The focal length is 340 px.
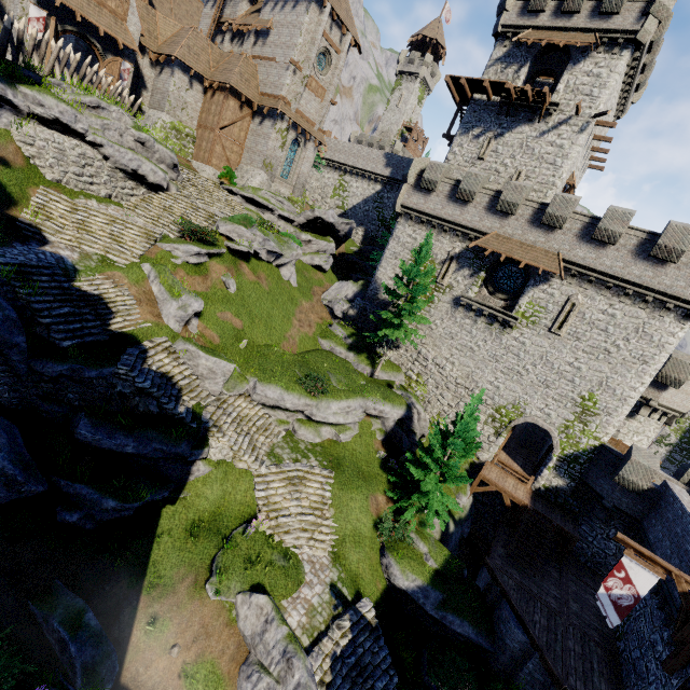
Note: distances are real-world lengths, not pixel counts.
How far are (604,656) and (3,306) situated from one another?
28.2 meters

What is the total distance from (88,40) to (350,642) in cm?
3809

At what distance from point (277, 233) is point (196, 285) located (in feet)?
41.7

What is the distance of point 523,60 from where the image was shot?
1088 inches

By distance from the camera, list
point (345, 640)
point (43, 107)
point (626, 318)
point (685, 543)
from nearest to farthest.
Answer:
point (345, 640), point (685, 543), point (43, 107), point (626, 318)

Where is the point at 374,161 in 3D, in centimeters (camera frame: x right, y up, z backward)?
(368, 2279, -4278)

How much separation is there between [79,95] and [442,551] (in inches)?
1231

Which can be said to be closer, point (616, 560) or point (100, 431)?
point (100, 431)

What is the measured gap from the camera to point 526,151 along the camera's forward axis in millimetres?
27734

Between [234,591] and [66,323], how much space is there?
1220 centimetres

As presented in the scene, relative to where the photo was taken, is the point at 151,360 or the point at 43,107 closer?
the point at 151,360

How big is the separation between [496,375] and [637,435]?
36.6 feet

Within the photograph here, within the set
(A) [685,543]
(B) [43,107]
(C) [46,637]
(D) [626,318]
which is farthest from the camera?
(D) [626,318]

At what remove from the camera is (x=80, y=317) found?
1423 centimetres

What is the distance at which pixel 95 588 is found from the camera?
1219 centimetres

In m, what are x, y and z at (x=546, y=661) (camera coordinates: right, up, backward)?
(8.33, -13.11, -14.30)

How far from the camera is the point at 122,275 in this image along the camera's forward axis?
1694 cm

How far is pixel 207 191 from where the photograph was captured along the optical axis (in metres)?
28.1

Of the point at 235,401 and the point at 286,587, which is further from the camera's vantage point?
the point at 235,401

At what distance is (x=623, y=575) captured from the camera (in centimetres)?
1250

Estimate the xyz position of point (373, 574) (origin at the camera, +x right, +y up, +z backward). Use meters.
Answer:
(1.39, -11.11, -16.73)

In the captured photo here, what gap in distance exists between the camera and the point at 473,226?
2455 centimetres

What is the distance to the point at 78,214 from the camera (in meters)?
18.1
